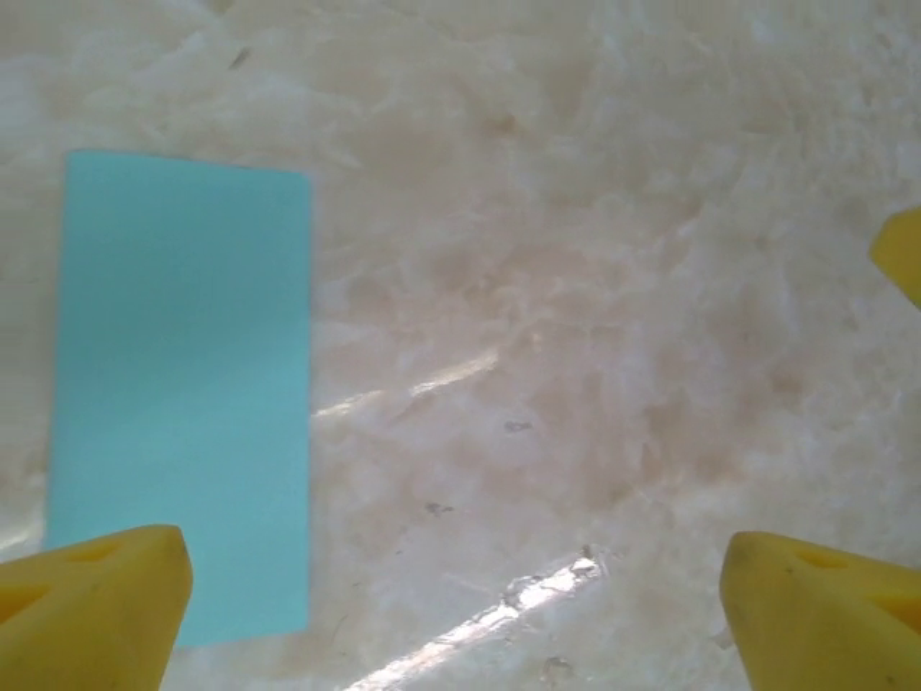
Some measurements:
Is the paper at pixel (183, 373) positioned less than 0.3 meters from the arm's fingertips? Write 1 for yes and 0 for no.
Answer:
1
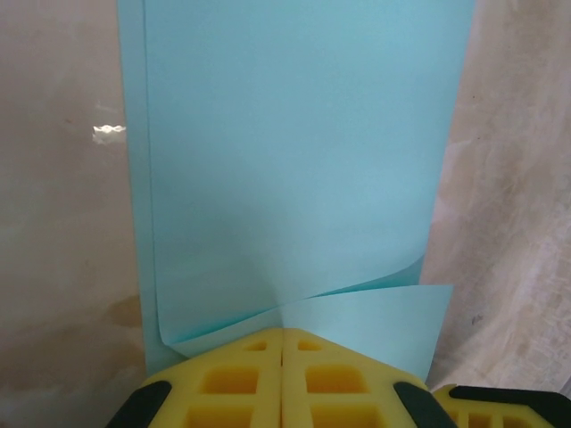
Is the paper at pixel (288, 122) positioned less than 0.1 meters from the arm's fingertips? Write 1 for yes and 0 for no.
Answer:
1
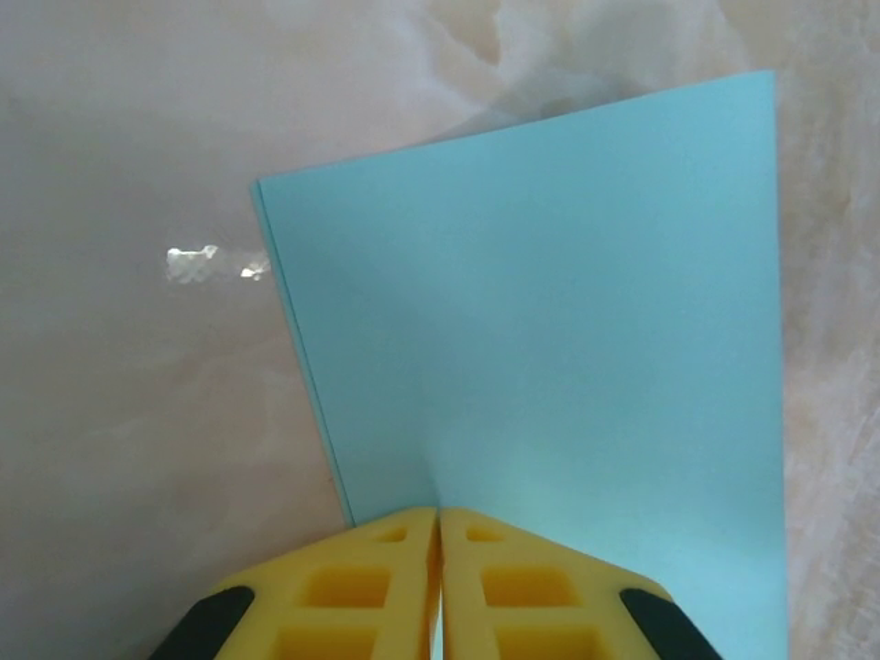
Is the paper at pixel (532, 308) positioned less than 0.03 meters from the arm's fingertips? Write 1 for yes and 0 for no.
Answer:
0
